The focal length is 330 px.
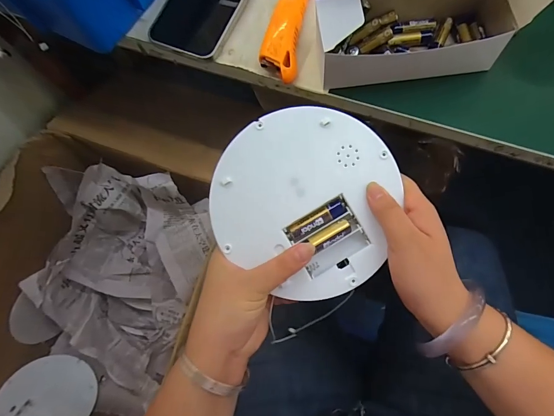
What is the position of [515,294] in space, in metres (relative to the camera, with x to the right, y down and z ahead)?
(0.709, 0.256, 0.921)

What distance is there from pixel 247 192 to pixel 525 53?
1.122 ft

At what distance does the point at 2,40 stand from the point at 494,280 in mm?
723

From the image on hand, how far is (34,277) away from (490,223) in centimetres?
105.1

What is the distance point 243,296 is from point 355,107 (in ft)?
0.740

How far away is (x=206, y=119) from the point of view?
0.586m

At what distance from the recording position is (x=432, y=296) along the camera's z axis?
0.741 ft

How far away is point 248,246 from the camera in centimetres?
27.2

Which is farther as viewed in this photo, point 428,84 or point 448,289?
point 428,84

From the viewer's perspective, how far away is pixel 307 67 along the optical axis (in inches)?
13.62

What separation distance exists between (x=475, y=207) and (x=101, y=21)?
0.943 meters

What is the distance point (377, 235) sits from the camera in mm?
259

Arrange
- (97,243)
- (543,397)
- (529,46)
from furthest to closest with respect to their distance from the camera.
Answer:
(97,243)
(529,46)
(543,397)

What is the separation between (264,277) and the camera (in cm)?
24.9

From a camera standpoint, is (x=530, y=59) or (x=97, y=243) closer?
(x=530, y=59)

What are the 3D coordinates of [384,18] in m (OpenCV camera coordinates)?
(0.107, -0.186, 0.319)

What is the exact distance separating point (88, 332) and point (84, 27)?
0.487 meters

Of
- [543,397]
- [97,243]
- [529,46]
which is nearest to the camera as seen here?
[543,397]

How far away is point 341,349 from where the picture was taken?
44.6cm

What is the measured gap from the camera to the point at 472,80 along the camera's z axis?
335 millimetres

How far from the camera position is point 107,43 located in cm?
36.8

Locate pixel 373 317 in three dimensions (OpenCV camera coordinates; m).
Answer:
(0.139, 0.156, 0.465)

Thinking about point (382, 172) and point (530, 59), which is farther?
point (530, 59)
